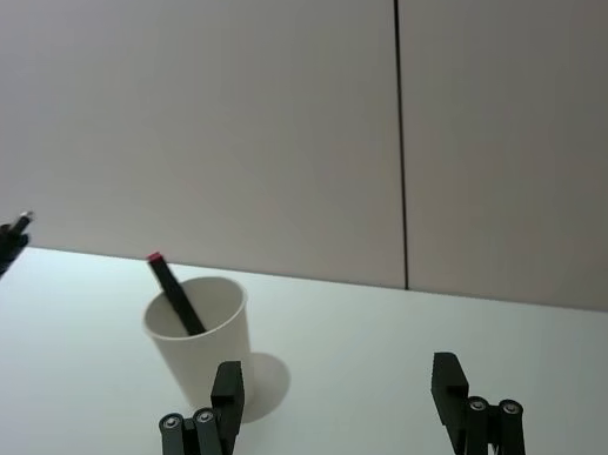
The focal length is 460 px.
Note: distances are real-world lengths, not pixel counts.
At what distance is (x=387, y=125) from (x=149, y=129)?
0.979 feet

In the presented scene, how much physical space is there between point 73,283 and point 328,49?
0.490 m

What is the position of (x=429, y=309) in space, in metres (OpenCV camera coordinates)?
(0.145, 0.095, 0.526)

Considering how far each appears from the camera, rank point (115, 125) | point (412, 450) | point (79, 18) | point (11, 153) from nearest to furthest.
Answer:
point (412, 450) < point (79, 18) < point (115, 125) < point (11, 153)

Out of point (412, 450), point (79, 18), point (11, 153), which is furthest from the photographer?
point (11, 153)

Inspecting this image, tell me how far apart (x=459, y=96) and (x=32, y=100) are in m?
0.541

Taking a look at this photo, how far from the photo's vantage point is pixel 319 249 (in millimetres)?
583

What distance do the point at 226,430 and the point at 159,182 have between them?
20.57 inches

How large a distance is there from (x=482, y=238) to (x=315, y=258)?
0.677 ft

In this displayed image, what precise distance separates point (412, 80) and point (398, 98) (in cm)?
2.2

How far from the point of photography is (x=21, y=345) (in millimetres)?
579

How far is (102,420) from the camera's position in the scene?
461 millimetres

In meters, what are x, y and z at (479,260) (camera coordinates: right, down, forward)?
(0.195, 0.037, 0.506)

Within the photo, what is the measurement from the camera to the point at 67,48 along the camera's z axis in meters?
0.565

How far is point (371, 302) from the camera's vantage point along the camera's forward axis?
55.2 centimetres

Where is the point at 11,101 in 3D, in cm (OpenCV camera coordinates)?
(-39.1, -16.8, 63.7)

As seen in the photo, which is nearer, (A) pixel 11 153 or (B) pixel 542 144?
(B) pixel 542 144

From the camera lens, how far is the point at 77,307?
627 millimetres

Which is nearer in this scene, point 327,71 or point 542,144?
point 542,144

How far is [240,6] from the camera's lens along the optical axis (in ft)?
1.526

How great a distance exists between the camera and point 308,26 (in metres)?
0.450

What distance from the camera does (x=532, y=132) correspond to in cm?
41.9
